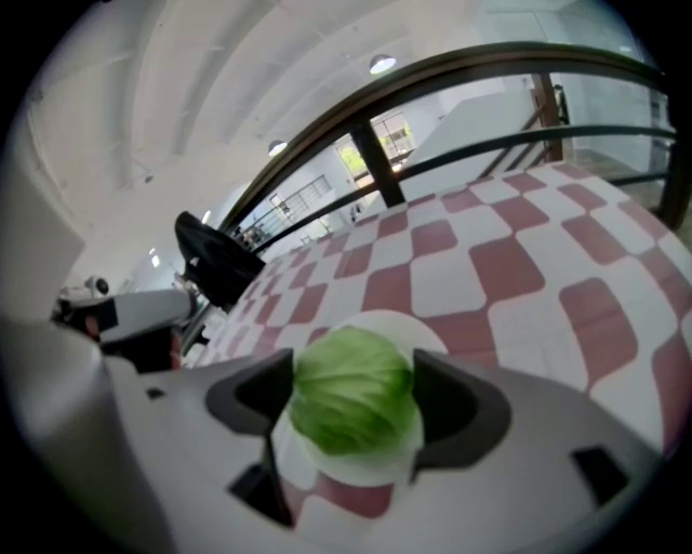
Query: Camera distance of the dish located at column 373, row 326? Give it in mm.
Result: It's roughly 164 millimeters from the lens.
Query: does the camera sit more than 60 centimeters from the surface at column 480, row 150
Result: no
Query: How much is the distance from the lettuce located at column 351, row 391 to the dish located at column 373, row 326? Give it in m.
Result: About 0.098 meters, straight-line.
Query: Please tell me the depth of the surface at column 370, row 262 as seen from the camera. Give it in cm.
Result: The surface at column 370, row 262 sits about 26.0 centimeters away.
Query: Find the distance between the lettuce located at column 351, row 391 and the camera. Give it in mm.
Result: 69 millimeters, roughly.
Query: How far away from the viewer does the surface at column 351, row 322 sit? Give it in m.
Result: 0.181 meters, roughly.
